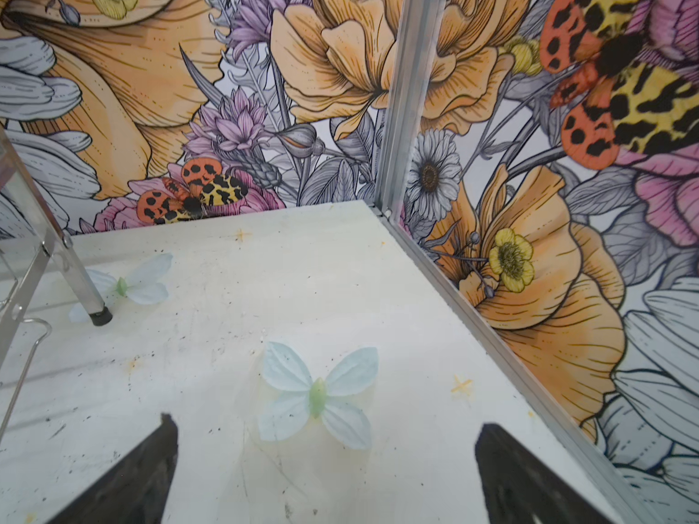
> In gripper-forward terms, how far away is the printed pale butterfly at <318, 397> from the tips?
roughly 116 mm
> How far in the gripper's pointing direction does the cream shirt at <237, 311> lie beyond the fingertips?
I'd need a view that shows the cream shirt, and this one doesn't.
